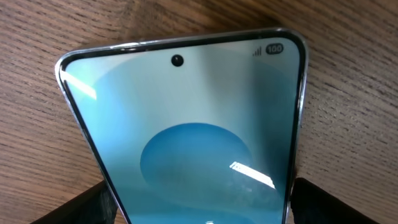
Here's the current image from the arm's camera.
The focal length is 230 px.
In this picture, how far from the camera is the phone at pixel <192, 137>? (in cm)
approx. 7.5 centimeters
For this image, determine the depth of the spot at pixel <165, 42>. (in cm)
approx. 6.1 centimeters
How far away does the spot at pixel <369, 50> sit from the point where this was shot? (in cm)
approx. 6.9 centimeters
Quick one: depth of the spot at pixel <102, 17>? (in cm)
approx. 6.5 centimeters
